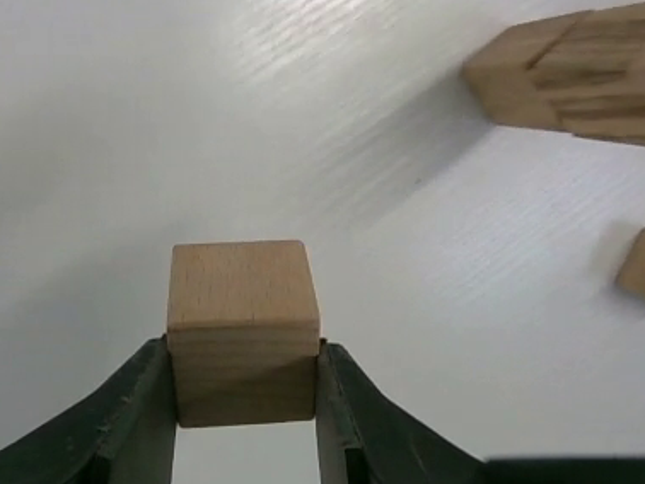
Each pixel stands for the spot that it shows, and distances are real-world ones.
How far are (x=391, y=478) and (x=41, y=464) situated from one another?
0.137 feet

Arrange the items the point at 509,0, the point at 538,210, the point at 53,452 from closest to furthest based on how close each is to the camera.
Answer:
the point at 53,452
the point at 509,0
the point at 538,210

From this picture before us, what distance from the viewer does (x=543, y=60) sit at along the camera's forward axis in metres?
0.221

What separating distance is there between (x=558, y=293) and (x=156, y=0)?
218 millimetres

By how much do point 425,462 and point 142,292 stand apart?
0.218 m

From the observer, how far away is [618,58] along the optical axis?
18.4cm

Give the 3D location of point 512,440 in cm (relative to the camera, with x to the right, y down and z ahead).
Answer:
(9.3, 9.8, 33.0)

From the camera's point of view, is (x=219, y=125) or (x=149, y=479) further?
(x=219, y=125)

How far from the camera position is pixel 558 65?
0.211 m

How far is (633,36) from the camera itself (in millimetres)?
187

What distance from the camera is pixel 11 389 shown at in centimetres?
27.7

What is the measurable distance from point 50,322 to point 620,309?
0.857ft

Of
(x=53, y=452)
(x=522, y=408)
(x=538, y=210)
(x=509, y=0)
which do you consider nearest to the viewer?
(x=53, y=452)

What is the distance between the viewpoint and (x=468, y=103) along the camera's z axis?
28.9 centimetres

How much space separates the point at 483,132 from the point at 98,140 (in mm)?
161

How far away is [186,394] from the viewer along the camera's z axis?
5.51 inches

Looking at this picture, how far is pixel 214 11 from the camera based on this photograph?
0.855 feet

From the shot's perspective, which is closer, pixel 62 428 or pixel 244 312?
pixel 62 428

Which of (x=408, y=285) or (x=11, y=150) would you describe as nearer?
(x=11, y=150)

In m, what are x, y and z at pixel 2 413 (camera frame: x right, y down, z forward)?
(-0.139, 0.075, 0.278)

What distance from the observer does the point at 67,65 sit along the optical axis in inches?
10.01

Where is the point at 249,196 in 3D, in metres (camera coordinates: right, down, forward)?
(-0.031, -0.019, 0.279)

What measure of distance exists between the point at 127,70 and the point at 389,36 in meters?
0.106
